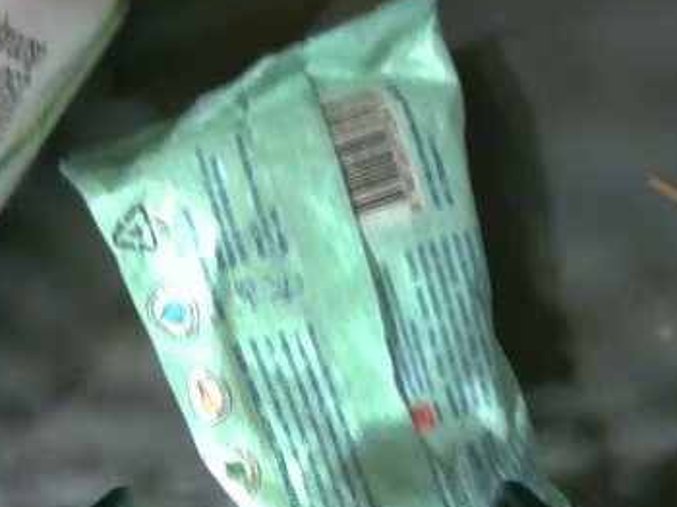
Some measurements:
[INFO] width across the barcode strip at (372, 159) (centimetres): 1.2
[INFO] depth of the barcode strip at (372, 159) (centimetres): 11.8
